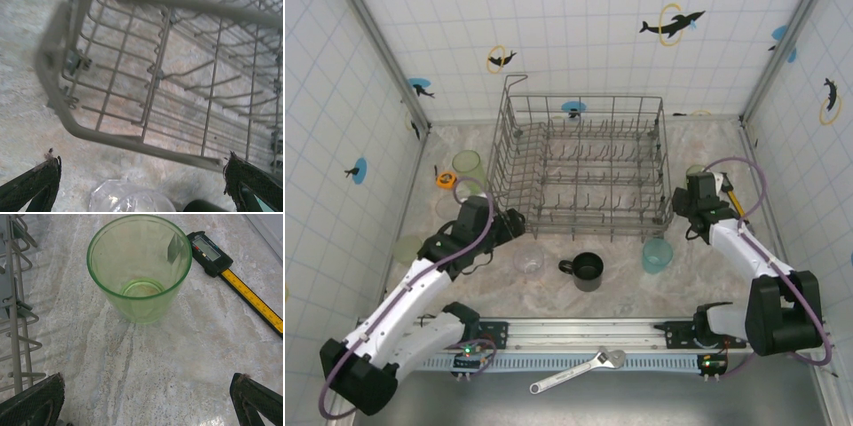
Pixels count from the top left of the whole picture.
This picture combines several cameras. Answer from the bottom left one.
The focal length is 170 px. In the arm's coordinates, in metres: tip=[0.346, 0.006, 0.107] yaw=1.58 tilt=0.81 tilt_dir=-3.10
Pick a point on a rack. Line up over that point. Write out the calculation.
Rack: at (13, 329)
Spot straight below the gripper: (149, 383)
Error right in the image ≈ -0.101 m
Error up in the image ≈ 0.038 m
Image right, in the arm's axes = (cos(yaw), sin(yaw)) = (cos(1.58), sin(1.58)) = (-0.009, 1.000)
Image up, in the arm's axes = (-sin(yaw), cos(yaw)) = (-1.000, -0.009)
Move = error right · image right + error up · image up = -0.101 · (-0.009, 1.000) + 0.038 · (-1.000, -0.009) = (-0.037, -0.101) m
New position = tip + move = (0.346, 0.006) + (-0.037, -0.101) = (0.309, -0.095) m
Length of the move = √((-0.037)² + (-0.101)²) = 0.108 m
Lined up before moving (within 0.02 m)? 0.108 ≥ 0.02, so no
